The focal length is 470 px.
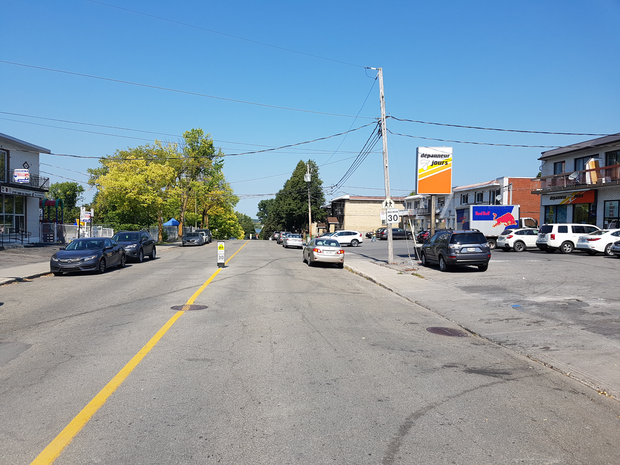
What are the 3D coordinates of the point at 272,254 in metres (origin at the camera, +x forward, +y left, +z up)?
(32.16, 2.63, -1.49)

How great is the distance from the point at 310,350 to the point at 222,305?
426 centimetres

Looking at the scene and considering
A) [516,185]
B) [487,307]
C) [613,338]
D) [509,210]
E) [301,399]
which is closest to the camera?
[301,399]

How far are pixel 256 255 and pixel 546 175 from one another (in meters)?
24.5

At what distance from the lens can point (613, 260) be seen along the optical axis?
22469 mm

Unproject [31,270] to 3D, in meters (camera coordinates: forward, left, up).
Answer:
(18.02, 10.78, -1.48)

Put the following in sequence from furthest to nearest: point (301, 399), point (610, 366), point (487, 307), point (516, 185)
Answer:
point (516, 185), point (487, 307), point (610, 366), point (301, 399)

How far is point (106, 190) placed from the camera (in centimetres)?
4150

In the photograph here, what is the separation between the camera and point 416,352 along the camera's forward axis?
712 cm

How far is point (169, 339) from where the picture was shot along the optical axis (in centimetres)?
740

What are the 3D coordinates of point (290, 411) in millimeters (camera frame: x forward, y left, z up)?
(4590, 188, -1765)

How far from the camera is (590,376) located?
239 inches

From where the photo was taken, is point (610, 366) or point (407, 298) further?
point (407, 298)

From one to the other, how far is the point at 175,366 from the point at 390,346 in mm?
3384

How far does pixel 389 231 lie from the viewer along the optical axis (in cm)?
2370

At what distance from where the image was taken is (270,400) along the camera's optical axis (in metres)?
4.85

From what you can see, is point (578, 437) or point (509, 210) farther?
point (509, 210)

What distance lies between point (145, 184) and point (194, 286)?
3159 cm

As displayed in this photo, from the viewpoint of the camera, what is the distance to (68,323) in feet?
28.7

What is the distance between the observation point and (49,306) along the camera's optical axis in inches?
420

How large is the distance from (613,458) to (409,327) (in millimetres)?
5340

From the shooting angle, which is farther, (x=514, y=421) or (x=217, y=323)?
(x=217, y=323)

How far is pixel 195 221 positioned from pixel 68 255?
178ft
